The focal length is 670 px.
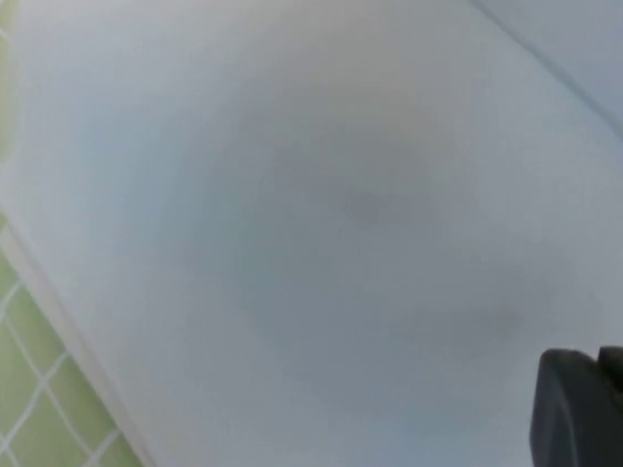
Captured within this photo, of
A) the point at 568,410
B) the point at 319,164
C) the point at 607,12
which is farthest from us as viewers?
the point at 319,164

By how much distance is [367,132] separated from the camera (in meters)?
0.230

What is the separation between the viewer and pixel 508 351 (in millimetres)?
211

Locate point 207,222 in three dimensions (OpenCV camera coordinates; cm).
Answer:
(-4.1, -0.4, 26.8)

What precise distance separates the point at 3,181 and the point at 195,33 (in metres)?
0.134

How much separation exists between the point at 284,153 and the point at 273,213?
23 millimetres

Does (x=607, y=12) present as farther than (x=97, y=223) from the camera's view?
No

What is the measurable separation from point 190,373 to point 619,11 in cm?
20.1

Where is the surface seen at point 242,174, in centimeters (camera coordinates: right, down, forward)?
(-2.7, -2.3, 25.8)

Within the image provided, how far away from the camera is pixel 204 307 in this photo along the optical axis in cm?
27.1

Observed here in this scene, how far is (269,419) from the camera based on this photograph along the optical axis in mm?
258

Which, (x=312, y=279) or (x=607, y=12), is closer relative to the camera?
(x=607, y=12)

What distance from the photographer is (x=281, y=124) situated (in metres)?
0.248

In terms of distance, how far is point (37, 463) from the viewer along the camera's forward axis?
341mm

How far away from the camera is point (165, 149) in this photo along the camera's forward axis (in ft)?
0.905

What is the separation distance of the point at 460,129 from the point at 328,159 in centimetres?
4.9

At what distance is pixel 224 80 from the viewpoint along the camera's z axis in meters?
0.259

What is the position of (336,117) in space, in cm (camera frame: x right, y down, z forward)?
(0.9, -4.1, 23.6)

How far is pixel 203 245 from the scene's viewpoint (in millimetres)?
270

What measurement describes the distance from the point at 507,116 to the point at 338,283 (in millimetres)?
81

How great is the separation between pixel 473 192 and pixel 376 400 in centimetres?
8.0

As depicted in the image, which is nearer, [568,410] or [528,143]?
[568,410]

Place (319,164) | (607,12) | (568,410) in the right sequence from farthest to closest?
(319,164), (607,12), (568,410)
